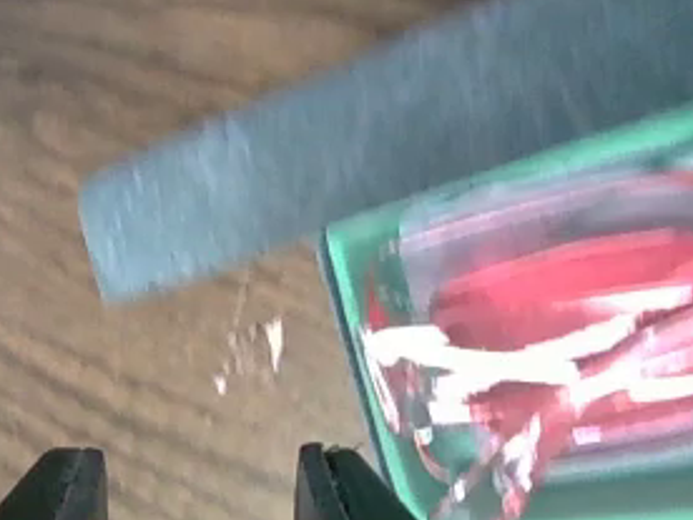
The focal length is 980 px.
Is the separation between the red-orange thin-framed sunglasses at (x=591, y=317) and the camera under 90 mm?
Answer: nope
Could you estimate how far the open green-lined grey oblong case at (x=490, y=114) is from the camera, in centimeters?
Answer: Its depth is about 9.9 cm.
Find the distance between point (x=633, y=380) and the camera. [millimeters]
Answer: Maybe 176 mm.
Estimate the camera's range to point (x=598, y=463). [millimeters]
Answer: It's roughly 182 mm from the lens.
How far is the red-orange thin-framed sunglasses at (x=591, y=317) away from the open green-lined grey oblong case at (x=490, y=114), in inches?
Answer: 3.3 in
